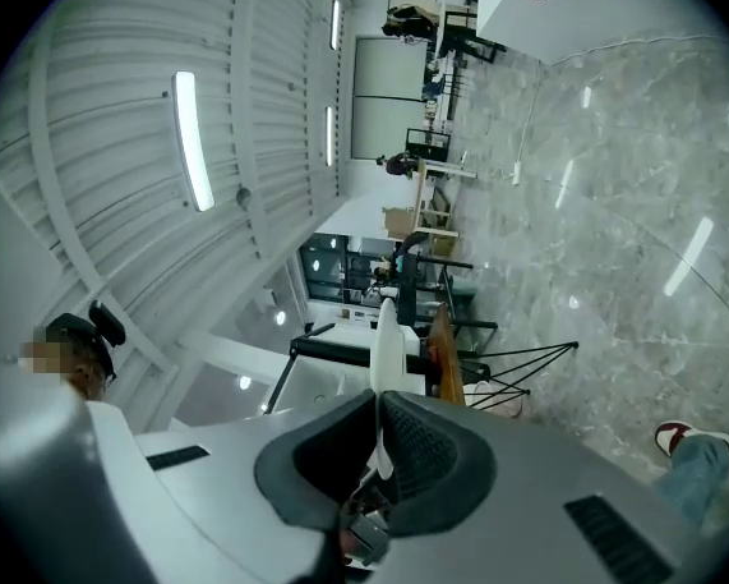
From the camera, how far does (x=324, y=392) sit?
85.9 centimetres

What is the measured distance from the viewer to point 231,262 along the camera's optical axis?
11.243 feet

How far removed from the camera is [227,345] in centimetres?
232.4

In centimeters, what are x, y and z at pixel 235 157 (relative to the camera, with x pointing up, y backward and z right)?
(253.1, -289.1, -245.6)

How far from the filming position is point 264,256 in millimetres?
4239

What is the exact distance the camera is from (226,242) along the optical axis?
10.581 ft

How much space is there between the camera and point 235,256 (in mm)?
3515

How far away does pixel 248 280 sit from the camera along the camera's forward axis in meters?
3.549

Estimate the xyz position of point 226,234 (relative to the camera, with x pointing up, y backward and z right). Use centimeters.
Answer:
(109.4, -318.7, -260.8)

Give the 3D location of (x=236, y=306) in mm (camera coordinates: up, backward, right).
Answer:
(-240, -3192, -2332)

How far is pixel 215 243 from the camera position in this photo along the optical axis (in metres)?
2.960

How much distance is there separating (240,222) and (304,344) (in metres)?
3.849

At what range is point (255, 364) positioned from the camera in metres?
2.127
